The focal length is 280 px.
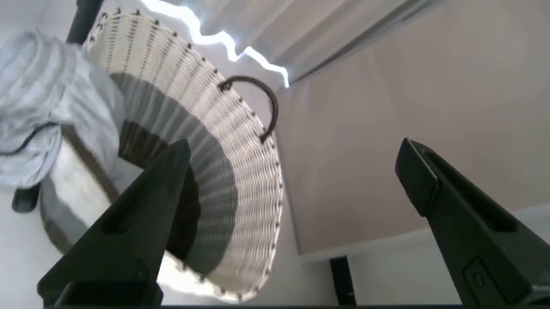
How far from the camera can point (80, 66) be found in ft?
1.015

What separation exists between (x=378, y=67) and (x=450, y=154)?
44.7 centimetres

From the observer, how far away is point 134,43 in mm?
532

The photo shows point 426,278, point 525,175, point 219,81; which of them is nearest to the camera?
point 219,81

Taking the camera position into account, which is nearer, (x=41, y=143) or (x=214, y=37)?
(x=41, y=143)

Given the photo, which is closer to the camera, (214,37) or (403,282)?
(403,282)

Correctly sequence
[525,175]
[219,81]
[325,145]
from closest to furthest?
[219,81]
[525,175]
[325,145]

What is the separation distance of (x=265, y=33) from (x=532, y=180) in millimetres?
1161

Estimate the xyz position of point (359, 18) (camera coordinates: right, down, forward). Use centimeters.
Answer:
(40.8, -63.1, 128.4)

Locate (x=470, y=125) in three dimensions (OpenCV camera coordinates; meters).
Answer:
(0.638, -0.090, 0.881)

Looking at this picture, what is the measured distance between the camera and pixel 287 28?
1318 mm

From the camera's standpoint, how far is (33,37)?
27.2 centimetres

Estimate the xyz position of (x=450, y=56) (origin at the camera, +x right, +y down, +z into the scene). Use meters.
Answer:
(0.628, -0.343, 0.963)

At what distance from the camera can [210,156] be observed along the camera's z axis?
689 mm

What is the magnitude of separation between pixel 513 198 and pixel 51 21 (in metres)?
1.427

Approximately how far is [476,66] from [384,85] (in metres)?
0.299

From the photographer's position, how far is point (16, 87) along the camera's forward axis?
26.6cm

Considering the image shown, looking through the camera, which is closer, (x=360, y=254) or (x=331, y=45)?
(x=360, y=254)

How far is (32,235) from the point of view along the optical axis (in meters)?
0.610

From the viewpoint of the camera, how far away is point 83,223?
0.433m

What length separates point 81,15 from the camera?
410 millimetres

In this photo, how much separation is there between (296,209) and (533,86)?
89.6cm

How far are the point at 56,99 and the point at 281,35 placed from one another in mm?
1213
